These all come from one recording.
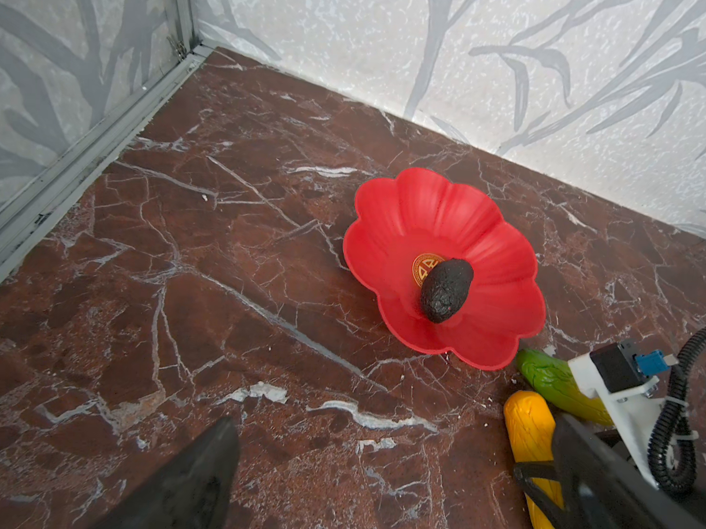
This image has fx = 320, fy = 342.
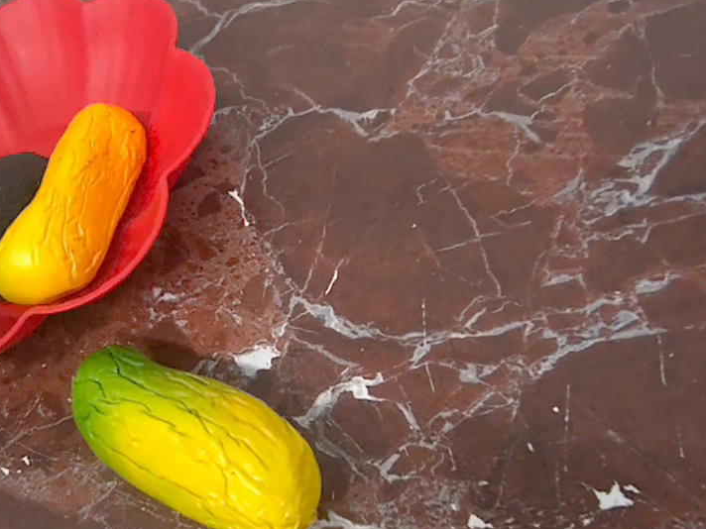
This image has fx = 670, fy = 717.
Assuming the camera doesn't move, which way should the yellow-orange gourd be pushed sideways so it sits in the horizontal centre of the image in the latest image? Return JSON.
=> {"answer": "right"}
